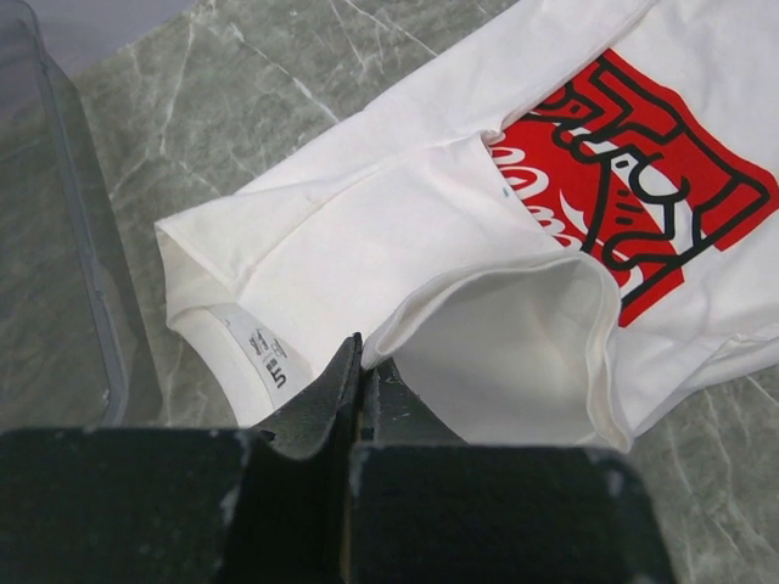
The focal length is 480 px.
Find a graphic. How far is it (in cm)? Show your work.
Pixel: (612, 164)
Edge pixels: (565, 86), (703, 258)
Apparent span = sqrt((703 - 565)^2 + (258 - 86)^2) = 221 px
True span: about 17.5 cm
Depth = focal length * true span / apparent span = 480 * 17.5 / 221 = 38.0 cm
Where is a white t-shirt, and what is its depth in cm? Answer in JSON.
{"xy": [575, 169], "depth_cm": 36.8}
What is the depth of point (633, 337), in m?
0.32
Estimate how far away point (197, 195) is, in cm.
42.3
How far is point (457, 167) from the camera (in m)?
0.38
